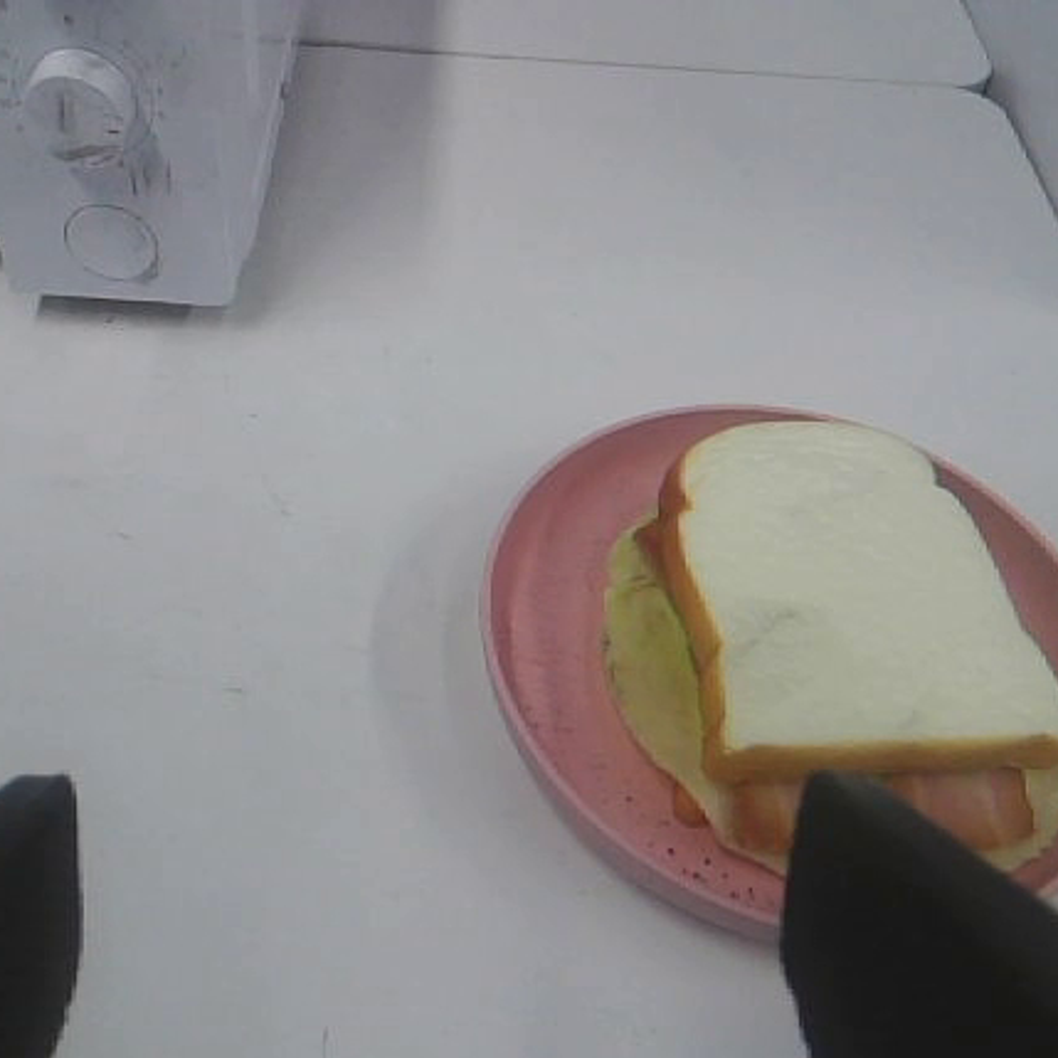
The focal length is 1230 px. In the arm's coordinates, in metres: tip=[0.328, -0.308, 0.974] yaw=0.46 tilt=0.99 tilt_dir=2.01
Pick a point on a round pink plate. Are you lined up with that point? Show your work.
Round pink plate: pixel (563, 529)
Where the gripper would land, going straight down: below the image
Gap right in the image ~ 0.063 m
Gap up in the image ~ 0.224 m
Image right, in the arm's axes = (cos(yaw), sin(yaw)) = (cos(0.46), sin(0.46)) = (0.896, 0.444)
Image up, in the arm's axes = (-sin(yaw), cos(yaw)) = (-0.444, 0.896)
Move = gap right * image right + gap up * image up = 0.063 * (0.896, 0.444) + 0.224 * (-0.444, 0.896) = (-0.043, 0.229) m
Goal = tip + move = (0.328, -0.308) + (-0.043, 0.229) = (0.285, -0.079) m
Length of the move = sqrt((-0.043)**2 + 0.229**2) = 0.233 m
Lined up (within 0.02 m)? 0.233 >= 0.02, so no
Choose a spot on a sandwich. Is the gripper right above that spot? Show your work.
Sandwich: pixel (810, 610)
Where the gripper would land, going straight down: below the image
Gap right in the image ~ 0.131 m
Gap up in the image ~ 0.165 m
Image right, in the arm's axes = (cos(yaw), sin(yaw)) = (cos(0.46), sin(0.46)) = (0.896, 0.444)
Image up, in the arm's axes = (-sin(yaw), cos(yaw)) = (-0.444, 0.896)
Move = gap right * image right + gap up * image up = 0.131 * (0.896, 0.444) + 0.165 * (-0.444, 0.896) = (0.044, 0.206) m
Goal = tip + move = (0.328, -0.308) + (0.044, 0.206) = (0.372, -0.102) m
Length of the move = sqrt(0.044**2 + 0.206**2) = 0.211 m
Lined up (within 0.02 m)? 0.211 >= 0.02, so no
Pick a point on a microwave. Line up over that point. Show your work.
Microwave: pixel (85, 134)
Where the gripper would land, going straight down: below the image
Gap right in the image ~ -0.111 m
Gap up in the image ~ 0.330 m
Image right, in the arm's axes = (cos(yaw), sin(yaw)) = (cos(0.46), sin(0.46)) = (0.896, 0.444)
Image up, in the arm's axes = (-sin(yaw), cos(yaw)) = (-0.444, 0.896)
Move = gap right * image right + gap up * image up = -0.111 * (0.896, 0.444) + 0.330 * (-0.444, 0.896) = (-0.246, 0.246) m
Goal = tip + move = (0.328, -0.308) + (-0.246, 0.246) = (0.082, -0.062) m
Length of the move = sqrt((-0.246)**2 + 0.246**2) = 0.348 m
Already lined up (within 0.02 m)? 0.348 >= 0.02, so no
